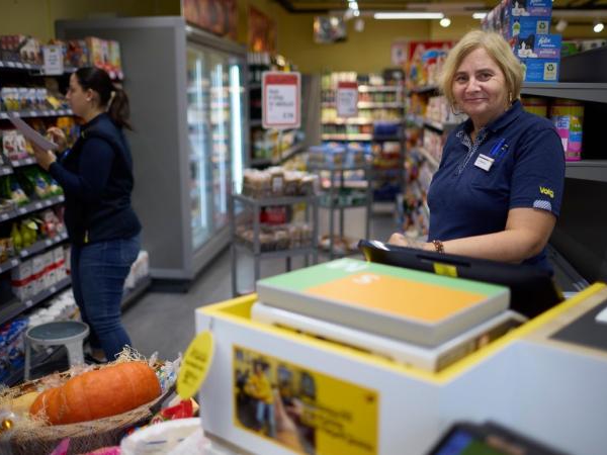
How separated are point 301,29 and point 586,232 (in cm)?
1488

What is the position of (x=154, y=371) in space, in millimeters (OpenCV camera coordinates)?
(-493, 476, 2107)

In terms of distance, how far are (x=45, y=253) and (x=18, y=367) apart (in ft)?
2.96

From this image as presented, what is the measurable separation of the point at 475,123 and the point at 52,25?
488 centimetres

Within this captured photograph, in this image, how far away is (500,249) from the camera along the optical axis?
1725 mm

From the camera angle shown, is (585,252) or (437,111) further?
(437,111)

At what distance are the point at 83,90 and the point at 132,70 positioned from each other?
260 cm

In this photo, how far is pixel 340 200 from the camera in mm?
6990

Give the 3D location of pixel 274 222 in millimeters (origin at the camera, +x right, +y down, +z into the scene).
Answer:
(-253, -40, 5580)

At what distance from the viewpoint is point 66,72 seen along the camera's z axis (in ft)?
16.2

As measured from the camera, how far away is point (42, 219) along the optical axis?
4.62 metres

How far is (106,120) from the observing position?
3397mm

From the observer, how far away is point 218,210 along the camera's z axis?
8.44 m

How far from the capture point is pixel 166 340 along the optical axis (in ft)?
16.0

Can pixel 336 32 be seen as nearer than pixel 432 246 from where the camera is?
No

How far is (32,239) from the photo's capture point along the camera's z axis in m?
4.42

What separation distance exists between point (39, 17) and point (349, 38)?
12296 mm

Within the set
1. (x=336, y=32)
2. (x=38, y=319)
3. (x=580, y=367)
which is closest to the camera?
(x=580, y=367)

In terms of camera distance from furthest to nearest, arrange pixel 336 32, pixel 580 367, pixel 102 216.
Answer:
1. pixel 336 32
2. pixel 102 216
3. pixel 580 367

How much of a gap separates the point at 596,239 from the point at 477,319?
217cm

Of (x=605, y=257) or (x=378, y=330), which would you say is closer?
(x=378, y=330)

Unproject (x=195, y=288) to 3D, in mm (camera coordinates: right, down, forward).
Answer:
(-1084, 616, 6409)

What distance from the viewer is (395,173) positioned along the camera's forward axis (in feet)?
40.4
